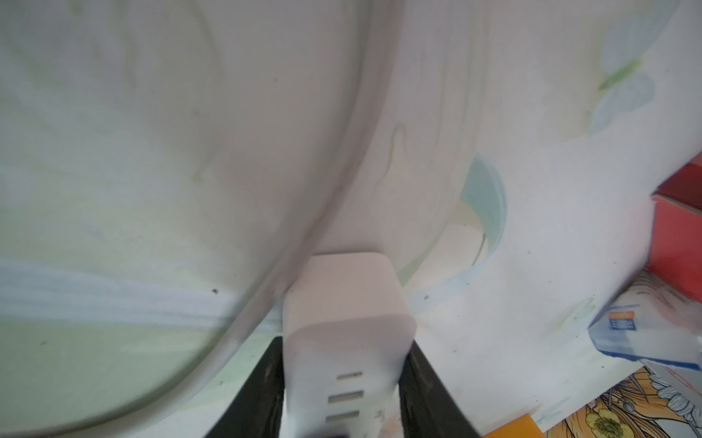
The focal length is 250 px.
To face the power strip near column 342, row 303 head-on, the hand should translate 0.0 cm left and 3.3 cm up.
